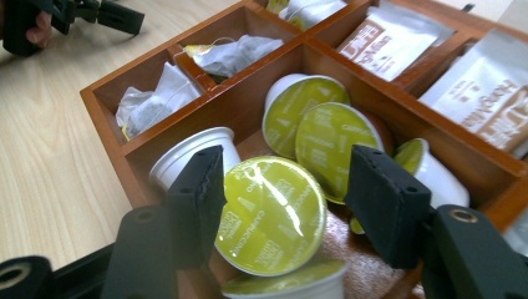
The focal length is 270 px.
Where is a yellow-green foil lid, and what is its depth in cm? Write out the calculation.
Pixel: (274, 213)
Edge pixels: (264, 276), (281, 158)
Apparent size = √((281 - 264)² + (276 - 158)²) = 119 px
Actual size ≈ 5.3 cm
Depth = focal length · actual size / apparent size = 270 · 5.3 / 119 = 12.0 cm
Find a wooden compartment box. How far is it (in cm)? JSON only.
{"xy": [492, 173], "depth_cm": 10.7}
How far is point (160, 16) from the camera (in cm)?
30.5
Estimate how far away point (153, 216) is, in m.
0.067
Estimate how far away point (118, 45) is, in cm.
28.2
